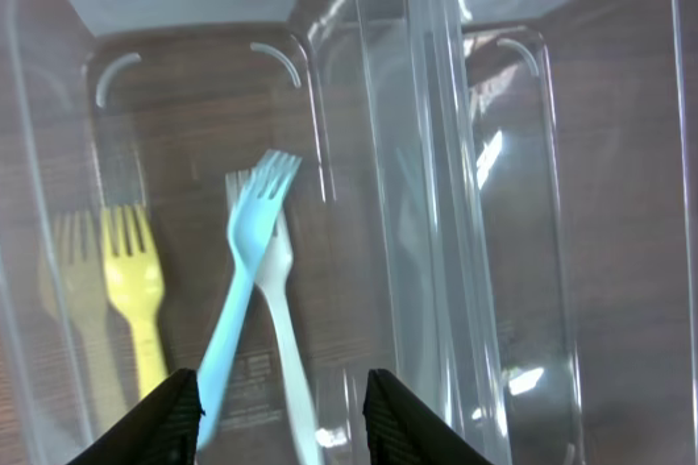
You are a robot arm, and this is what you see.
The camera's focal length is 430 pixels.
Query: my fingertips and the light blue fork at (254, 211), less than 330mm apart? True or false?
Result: true
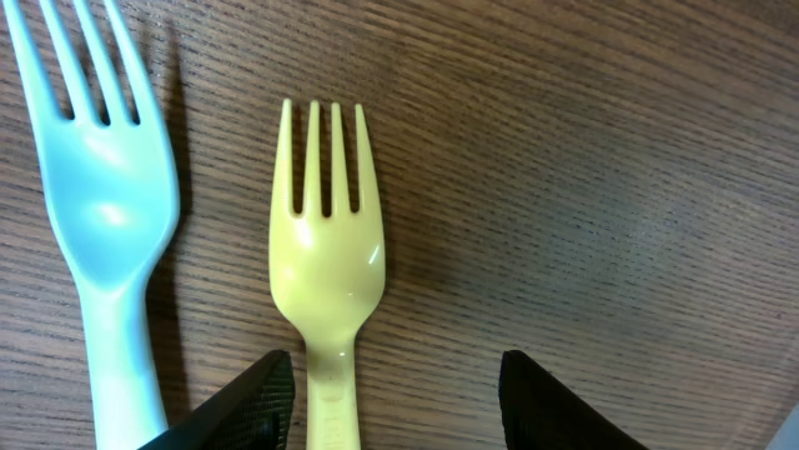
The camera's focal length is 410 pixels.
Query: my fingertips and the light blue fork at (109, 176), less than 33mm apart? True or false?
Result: false
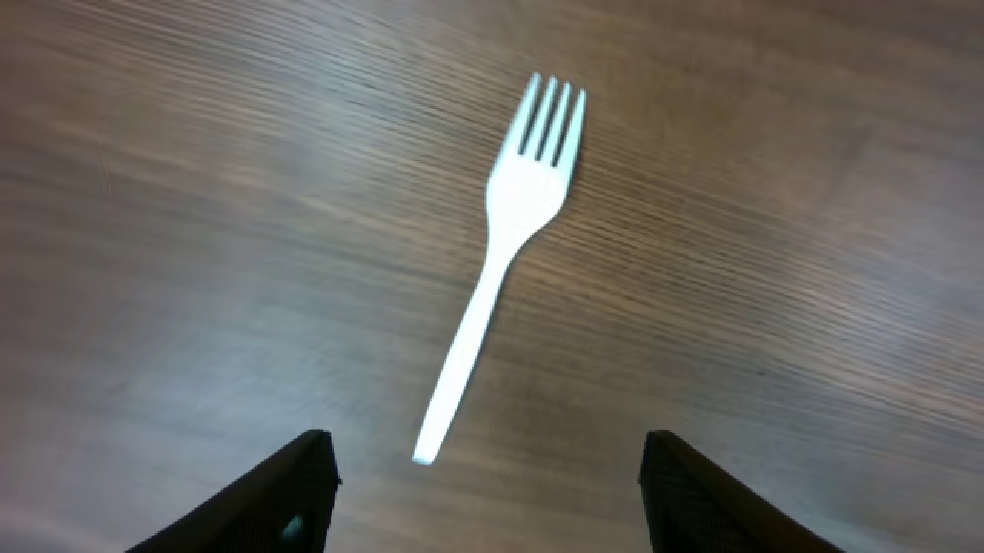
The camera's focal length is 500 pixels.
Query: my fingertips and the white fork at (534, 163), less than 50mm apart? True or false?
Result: false
